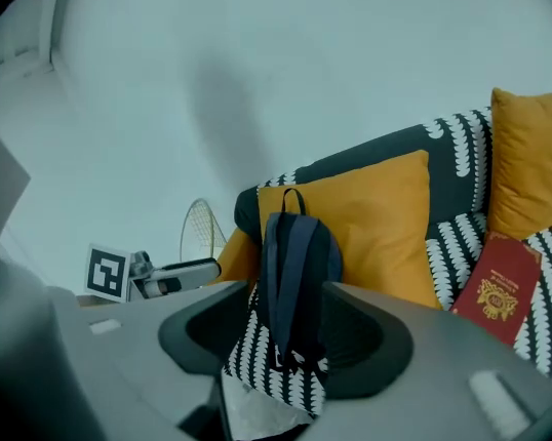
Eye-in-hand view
Input: what is distance of the spot at pixel [384, 202] to the camera
Output: Around 0.315 m.
Input: Checking: how far is the spot at pixel [182, 288] from my camera right now?
Output: Around 0.219 m.
Input: What's the depth of the spot at pixel [375, 98] in this frame?
Output: Around 0.313 m.
Input: From where this photo was taken, how far away is the spot at pixel [421, 186]?
Output: Around 0.281 m.
Input: Based on this photo, what's the distance between the spot at pixel [421, 186] and the spot at pixel [349, 228]?
Output: Around 0.211 m.
Input: I want to know how far the spot at pixel [231, 182] is from the spot at pixel [384, 202].
Output: Around 0.612 m.
Input: distance camera the spot at pixel [375, 213]
Output: Around 0.325 m.
